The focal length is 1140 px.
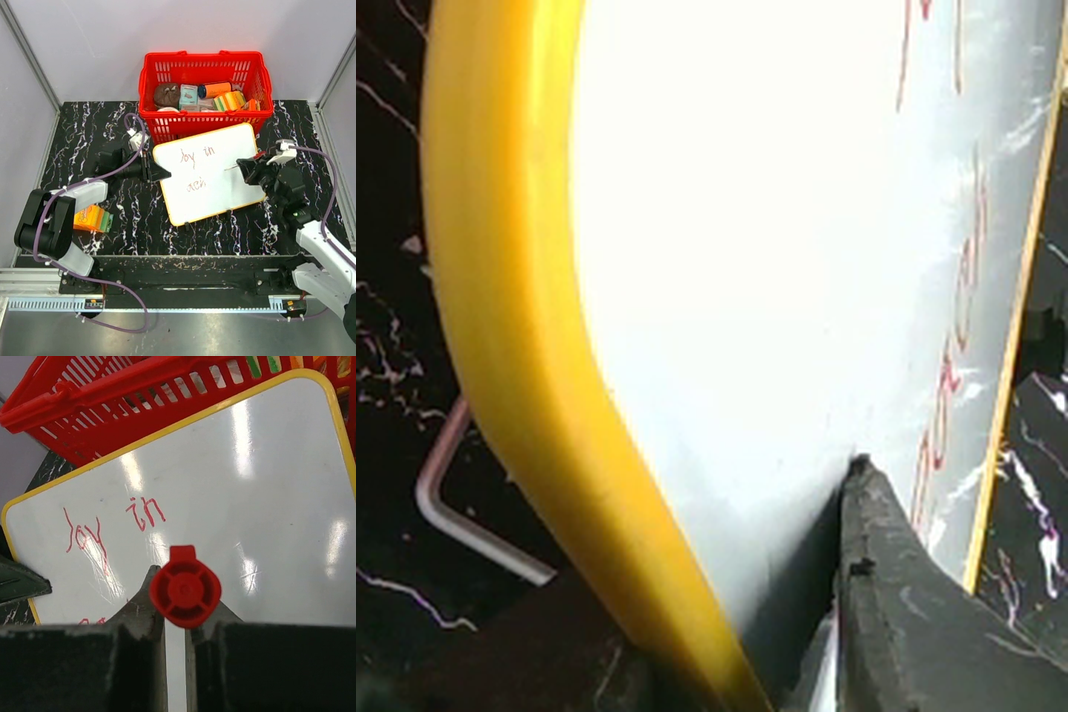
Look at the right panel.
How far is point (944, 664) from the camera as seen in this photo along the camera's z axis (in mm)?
91

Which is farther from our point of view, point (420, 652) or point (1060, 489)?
point (1060, 489)

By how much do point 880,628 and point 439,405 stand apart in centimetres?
18.1

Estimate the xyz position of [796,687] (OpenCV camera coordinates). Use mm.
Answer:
(10, 37, 127)

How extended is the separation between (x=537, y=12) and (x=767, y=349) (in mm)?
49

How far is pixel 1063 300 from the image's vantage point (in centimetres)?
42.0

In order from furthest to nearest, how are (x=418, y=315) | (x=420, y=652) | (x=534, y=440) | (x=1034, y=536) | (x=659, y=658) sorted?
(x=1034, y=536) → (x=418, y=315) → (x=420, y=652) → (x=659, y=658) → (x=534, y=440)

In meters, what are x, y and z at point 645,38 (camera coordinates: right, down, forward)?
(-0.005, -0.022, 0.078)

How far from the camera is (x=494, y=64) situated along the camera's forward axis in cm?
6.8

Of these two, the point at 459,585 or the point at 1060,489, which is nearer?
the point at 459,585

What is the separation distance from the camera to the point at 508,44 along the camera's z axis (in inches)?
2.68

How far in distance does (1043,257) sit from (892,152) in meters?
0.283

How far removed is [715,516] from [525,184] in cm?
4.1

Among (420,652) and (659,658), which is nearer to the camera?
(659,658)

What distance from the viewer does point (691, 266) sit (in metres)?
0.090

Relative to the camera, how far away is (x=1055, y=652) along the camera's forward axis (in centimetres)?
36.3

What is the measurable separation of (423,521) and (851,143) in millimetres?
156

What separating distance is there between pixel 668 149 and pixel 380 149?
20.3cm

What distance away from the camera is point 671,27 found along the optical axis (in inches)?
3.23

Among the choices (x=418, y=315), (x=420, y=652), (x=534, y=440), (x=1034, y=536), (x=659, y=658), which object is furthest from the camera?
(x=1034, y=536)

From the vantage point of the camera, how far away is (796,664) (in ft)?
0.415

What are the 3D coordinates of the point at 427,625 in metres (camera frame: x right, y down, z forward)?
(-0.061, 0.058, 0.246)

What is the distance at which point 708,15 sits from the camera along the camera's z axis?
8.8 centimetres
